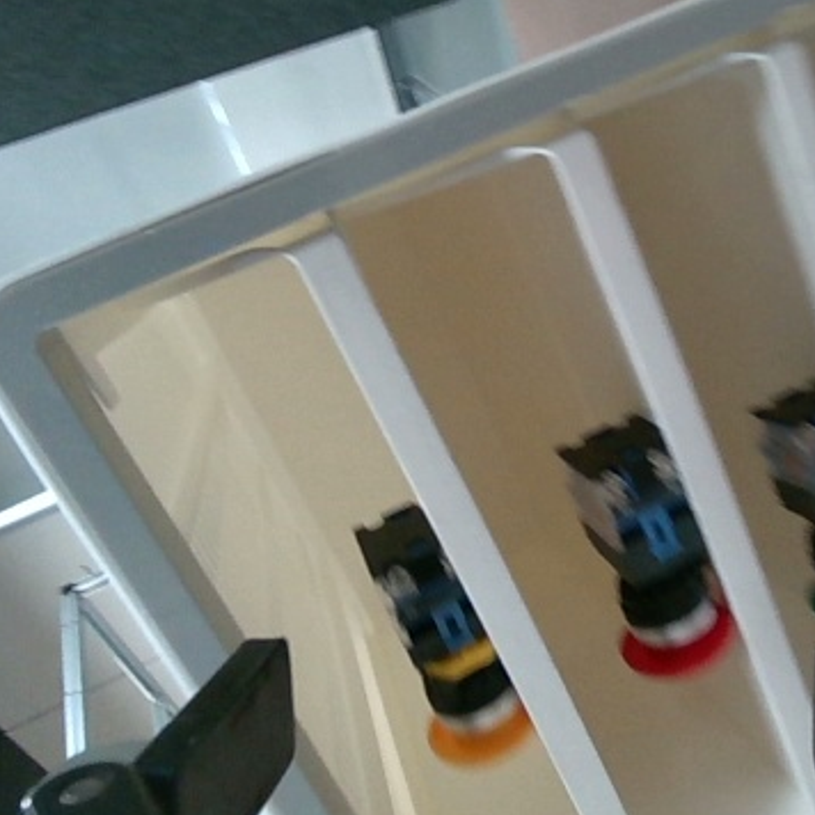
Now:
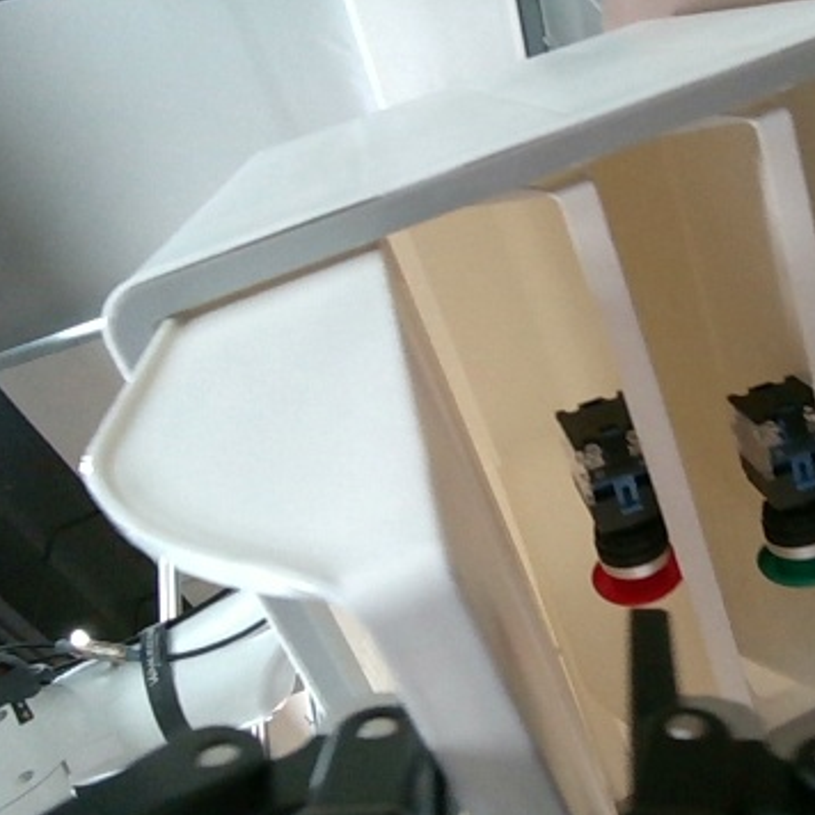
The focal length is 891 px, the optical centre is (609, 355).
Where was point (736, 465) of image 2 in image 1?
[770, 492]
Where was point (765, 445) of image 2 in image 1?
[811, 454]
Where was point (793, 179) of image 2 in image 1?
[813, 122]
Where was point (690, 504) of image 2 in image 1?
[742, 531]
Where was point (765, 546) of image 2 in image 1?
out of view
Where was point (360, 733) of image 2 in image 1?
on the gripper
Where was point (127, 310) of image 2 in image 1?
out of view
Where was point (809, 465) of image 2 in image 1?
out of view
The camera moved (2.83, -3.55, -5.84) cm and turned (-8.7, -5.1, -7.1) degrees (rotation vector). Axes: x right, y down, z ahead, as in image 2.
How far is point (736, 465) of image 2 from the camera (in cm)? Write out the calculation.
In image 1: (770, 492)
Lens distortion: small
Corrected for the turn = (770, 492) rotated by (8.7, 5.1, 7.1) degrees = (841, 381)
Parallax in x = 841 - 736 = 105 px
Pixels from centre = 841 - 609 = 232 px
Depth = (focal length * move right - pixels from centre * move ahead) / parallax = (891 * 2.83 - 232 * (-5.84)) / 105 = (2521.53 - (-1354.88)) / 105 = 3876.41 / 105 = 36.9 cm
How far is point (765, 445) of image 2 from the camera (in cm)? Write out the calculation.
In image 1: (811, 454)
Lens distortion: small
Corrected for the turn = (811, 454) rotated by (8.7, 5.1, 7.1) degrees = (889, 349)
Parallax in x = 889 - 765 = 124 px
Pixels from centre = 889 - 609 = 280 px
Depth = (focal length * move right - pixels from centre * move ahead) / parallax = (891 * 2.83 - 280 * (-5.84)) / 124 = (2521.53 - (-1635.2)) / 124 = 4156.73 / 124 = 33.5 cm
